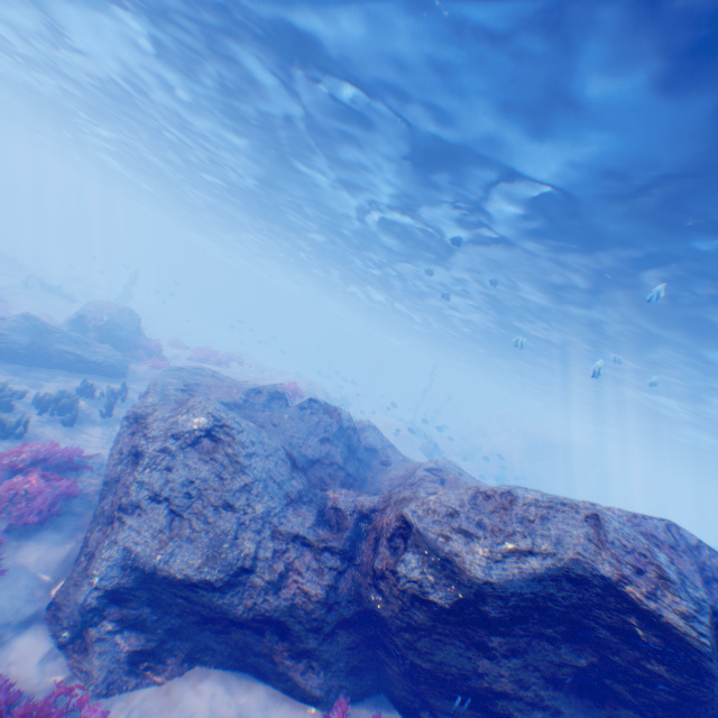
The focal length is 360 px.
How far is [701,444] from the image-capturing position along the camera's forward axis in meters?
30.3

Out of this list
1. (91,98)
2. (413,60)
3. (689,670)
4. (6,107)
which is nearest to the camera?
(689,670)

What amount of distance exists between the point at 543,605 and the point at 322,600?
122 inches

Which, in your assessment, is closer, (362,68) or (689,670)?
(689,670)

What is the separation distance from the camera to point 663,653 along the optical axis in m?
4.04

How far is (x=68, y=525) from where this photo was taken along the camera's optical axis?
7039 millimetres

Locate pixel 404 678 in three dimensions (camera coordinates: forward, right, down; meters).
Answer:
(5.47, 0.69, 4.86)

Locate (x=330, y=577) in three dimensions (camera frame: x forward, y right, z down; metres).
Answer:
(5.73, -0.46, 3.49)

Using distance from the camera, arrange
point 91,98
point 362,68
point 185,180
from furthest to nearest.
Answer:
point 185,180, point 91,98, point 362,68

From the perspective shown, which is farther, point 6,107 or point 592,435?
point 592,435

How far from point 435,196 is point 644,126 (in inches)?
278

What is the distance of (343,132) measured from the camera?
12.6 metres

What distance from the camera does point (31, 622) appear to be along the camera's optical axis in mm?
5668

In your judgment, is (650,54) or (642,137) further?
(642,137)

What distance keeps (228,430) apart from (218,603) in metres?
2.95

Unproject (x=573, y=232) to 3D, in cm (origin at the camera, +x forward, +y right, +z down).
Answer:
(1181, 707, -415)

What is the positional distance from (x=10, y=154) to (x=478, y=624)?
11407 centimetres

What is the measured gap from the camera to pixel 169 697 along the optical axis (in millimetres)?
5117

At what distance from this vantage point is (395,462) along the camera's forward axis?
11359 mm

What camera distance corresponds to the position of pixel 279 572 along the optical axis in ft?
18.7

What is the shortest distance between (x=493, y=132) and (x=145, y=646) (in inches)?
515

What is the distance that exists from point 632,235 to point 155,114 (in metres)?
22.8

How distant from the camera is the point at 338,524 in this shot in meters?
6.68
